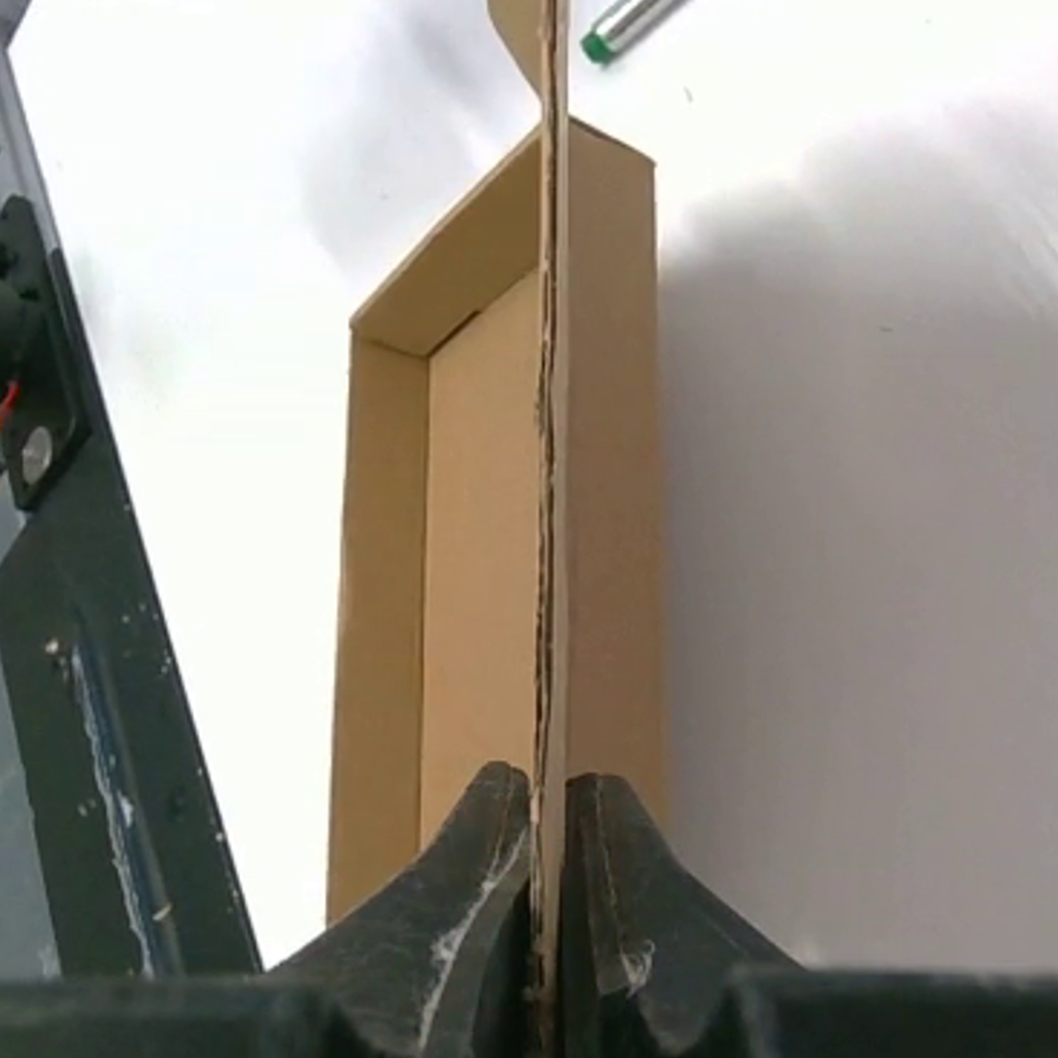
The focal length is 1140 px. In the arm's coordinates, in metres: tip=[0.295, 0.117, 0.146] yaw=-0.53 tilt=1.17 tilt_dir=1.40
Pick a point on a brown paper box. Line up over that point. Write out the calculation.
Brown paper box: at (505, 448)
Where the gripper would land: (955, 820)
Gap right in the picture ≈ -0.124 m
Gap up in the picture ≈ 0.112 m
Picture right, in the arm's axes = (cos(yaw), sin(yaw)) = (cos(-0.53), sin(-0.53)) = (0.863, -0.506)
Picture up, in the arm's axes = (-sin(yaw), cos(yaw)) = (0.506, 0.863)
Move = gap right × picture right + gap up × picture up = -0.124 × (0.863, -0.506) + 0.112 × (0.506, 0.863) = (-0.050, 0.159) m
Goal = tip + move = (0.295, 0.117) + (-0.050, 0.159) = (0.245, 0.276) m
Length of the move = √((-0.050)² + 0.159²) = 0.167 m
Lined up already (within 0.02 m)? 0.167 ≥ 0.02, so no
